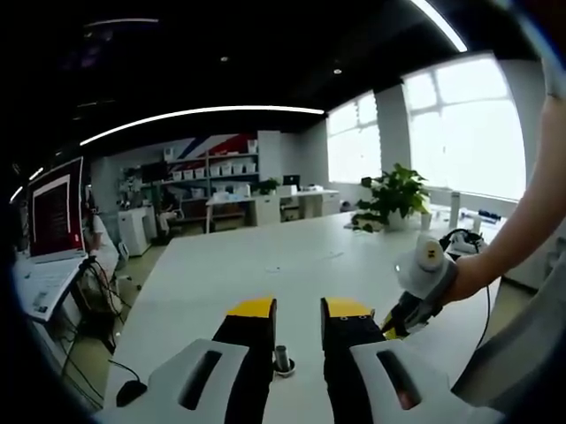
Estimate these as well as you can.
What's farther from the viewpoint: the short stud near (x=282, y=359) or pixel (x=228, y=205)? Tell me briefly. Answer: That's pixel (x=228, y=205).
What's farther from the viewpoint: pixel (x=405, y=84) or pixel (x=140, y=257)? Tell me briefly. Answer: That's pixel (x=140, y=257).
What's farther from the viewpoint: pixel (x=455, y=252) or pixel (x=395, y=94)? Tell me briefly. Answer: That's pixel (x=395, y=94).
